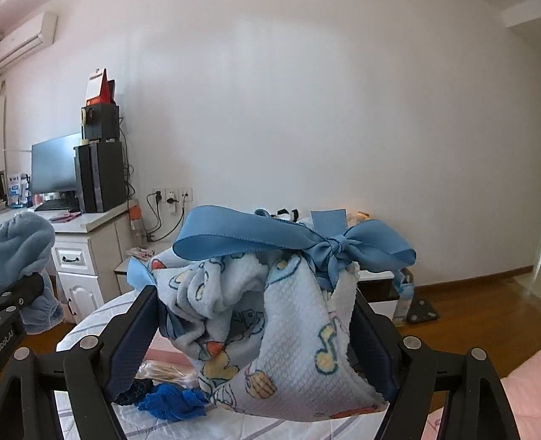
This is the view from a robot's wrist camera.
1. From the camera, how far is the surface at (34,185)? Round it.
1.4 m.
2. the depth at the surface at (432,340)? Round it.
1.3 m.
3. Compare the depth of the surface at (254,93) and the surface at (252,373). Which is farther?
The surface at (254,93).
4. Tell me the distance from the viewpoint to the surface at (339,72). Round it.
1.4 m.
